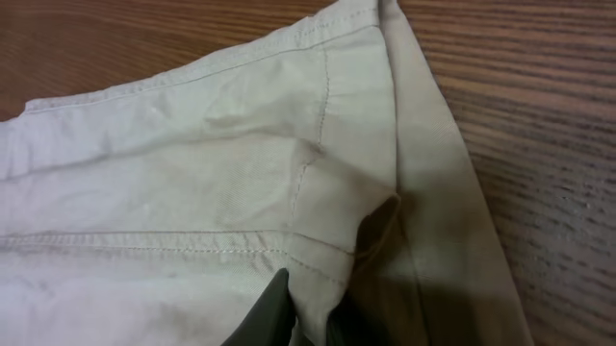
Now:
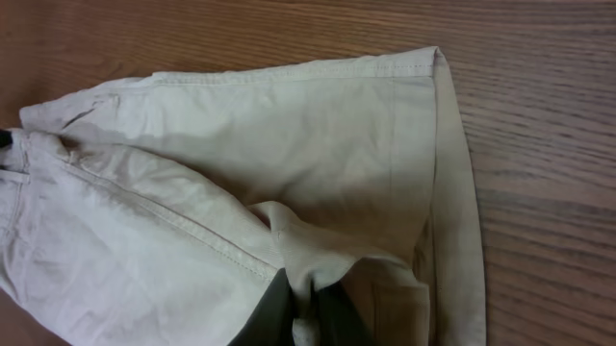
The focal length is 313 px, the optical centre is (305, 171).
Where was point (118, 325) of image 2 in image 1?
out of view
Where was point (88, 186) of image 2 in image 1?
out of view
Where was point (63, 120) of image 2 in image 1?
out of view
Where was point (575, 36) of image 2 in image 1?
out of view
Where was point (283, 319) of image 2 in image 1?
on the gripper
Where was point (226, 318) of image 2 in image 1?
out of view
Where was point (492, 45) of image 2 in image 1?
out of view
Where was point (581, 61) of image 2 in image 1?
out of view
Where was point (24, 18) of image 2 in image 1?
out of view
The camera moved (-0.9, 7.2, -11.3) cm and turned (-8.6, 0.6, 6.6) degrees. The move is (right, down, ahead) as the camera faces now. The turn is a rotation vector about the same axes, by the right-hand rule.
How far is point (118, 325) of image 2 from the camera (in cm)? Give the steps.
Match in image 1: out of view, so can't triangulate
Depth by eye ~ 29.1 cm
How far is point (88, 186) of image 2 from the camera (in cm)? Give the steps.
Match in image 1: out of view, so can't triangulate
Depth by eye ~ 32.3 cm
